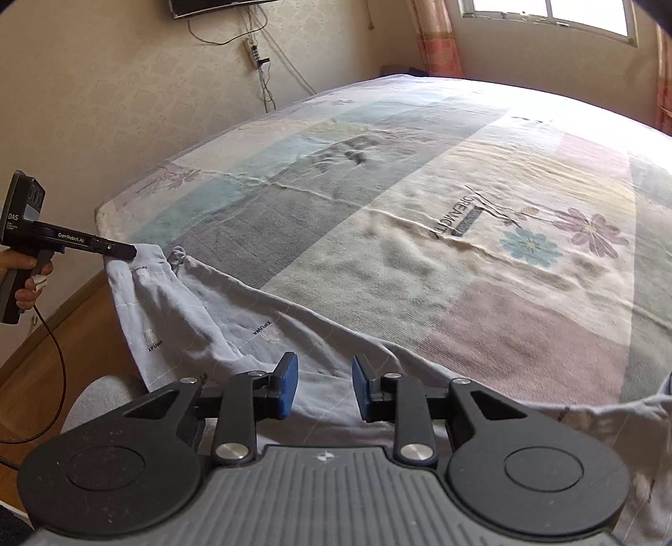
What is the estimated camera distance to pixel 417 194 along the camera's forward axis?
393mm

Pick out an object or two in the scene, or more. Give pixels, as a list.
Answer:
- grey garment [219,319]

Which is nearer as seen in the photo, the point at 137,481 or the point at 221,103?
the point at 137,481

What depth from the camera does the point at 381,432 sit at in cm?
18.6

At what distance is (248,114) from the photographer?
1.615m

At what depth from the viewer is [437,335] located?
23.7 cm

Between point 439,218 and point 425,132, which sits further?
point 425,132

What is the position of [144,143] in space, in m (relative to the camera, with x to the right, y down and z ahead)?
(-0.924, -0.739, 1.276)

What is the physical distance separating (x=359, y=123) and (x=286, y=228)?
18.40 inches

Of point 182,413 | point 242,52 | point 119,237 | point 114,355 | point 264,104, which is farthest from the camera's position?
point 264,104

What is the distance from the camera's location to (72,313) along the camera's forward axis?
4.288 ft

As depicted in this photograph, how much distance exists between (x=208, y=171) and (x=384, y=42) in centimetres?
234.6

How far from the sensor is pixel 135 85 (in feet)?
3.609

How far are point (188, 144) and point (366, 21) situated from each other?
5.851ft

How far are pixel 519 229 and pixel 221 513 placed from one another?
378 mm

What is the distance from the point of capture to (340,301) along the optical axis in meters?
0.287

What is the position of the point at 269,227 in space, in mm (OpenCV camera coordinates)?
(-76, -83, 414)

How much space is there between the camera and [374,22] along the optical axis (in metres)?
1.856
